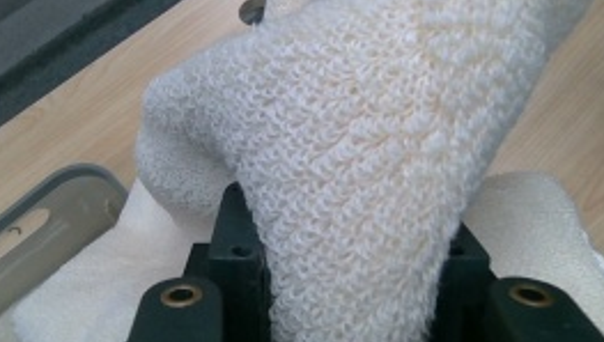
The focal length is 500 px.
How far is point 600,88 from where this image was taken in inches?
18.73

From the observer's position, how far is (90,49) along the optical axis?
1.404 m

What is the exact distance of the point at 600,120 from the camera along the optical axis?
18.07 inches

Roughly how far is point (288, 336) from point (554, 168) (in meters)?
0.422

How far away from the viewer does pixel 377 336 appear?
0.076 m

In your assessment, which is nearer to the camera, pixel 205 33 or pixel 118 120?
pixel 118 120

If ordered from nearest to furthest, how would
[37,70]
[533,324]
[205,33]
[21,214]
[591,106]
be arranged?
[533,324] < [21,214] < [591,106] < [205,33] < [37,70]

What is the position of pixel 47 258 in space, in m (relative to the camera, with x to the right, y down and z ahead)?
(-0.212, 0.072, 0.399)

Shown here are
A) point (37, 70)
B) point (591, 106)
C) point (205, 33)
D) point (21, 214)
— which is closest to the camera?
point (21, 214)

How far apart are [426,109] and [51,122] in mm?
508

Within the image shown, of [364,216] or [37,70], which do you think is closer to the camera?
[364,216]

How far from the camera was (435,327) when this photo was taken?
8.1 cm

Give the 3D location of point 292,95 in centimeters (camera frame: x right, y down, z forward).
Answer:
(-0.2, -1.2, 8.2)

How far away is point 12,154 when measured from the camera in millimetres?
486

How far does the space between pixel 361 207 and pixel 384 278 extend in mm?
12

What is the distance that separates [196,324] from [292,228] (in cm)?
2.3

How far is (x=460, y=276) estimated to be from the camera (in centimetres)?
8.0

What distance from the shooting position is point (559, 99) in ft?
1.552

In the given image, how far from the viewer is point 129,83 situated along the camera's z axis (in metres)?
0.521

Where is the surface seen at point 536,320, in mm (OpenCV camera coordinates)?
(31, 20, 68)

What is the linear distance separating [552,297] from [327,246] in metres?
0.033

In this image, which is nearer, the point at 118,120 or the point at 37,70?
the point at 118,120
